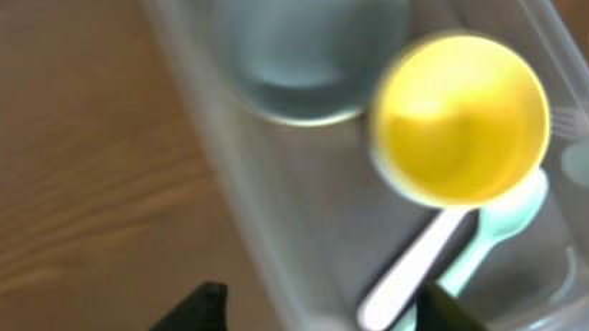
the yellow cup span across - 8.4 cm
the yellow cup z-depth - 25.7 cm
